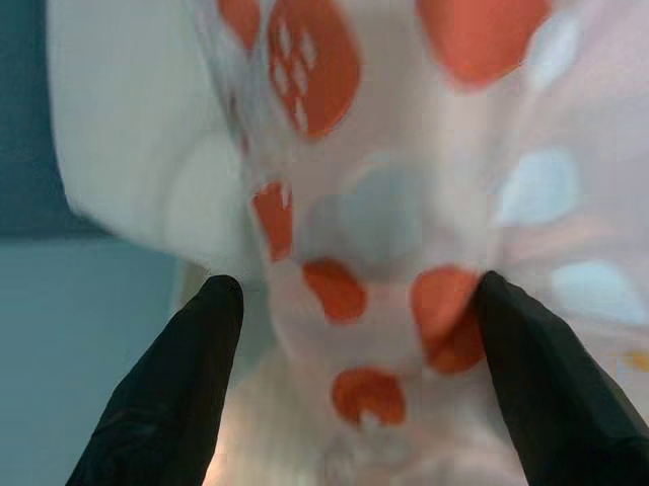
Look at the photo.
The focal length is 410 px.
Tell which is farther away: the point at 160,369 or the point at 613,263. The point at 613,263
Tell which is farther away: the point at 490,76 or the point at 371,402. The point at 371,402
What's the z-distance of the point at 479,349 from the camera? 0.100 m
